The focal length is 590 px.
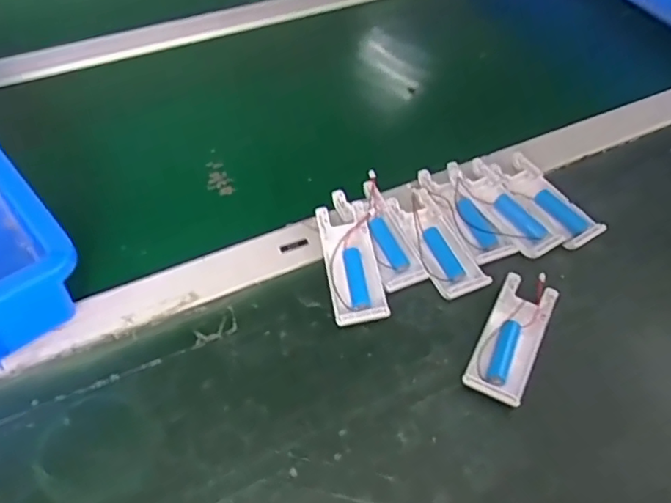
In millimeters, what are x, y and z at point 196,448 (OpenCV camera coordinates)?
(-88, 124, 371)

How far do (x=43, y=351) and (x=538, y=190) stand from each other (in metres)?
0.41

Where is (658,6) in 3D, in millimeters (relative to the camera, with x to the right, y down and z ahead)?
(420, -319, 752)

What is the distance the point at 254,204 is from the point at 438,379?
2.915ft

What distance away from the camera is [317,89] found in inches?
44.40

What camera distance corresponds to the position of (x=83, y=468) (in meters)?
0.36

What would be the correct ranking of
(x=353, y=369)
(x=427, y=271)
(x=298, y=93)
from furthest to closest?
1. (x=298, y=93)
2. (x=427, y=271)
3. (x=353, y=369)

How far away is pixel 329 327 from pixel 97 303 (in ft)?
0.55

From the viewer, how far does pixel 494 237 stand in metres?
0.47

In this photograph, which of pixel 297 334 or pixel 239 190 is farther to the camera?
pixel 239 190

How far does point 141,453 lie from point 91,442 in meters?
0.03

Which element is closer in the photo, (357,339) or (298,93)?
(357,339)

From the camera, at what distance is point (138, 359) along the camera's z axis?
1.339 feet

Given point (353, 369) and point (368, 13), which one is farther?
point (368, 13)

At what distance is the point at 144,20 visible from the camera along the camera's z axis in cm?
113.4

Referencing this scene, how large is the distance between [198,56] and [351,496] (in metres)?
0.94

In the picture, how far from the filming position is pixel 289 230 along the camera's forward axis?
485 millimetres

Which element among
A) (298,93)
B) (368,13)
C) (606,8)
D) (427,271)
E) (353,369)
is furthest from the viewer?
(298,93)

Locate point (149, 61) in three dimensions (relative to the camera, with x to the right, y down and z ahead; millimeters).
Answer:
(-347, -357, 1107)

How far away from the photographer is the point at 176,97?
1.13 metres

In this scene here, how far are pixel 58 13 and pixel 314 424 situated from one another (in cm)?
112.3

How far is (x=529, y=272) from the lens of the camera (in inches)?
17.65

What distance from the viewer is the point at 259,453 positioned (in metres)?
0.37
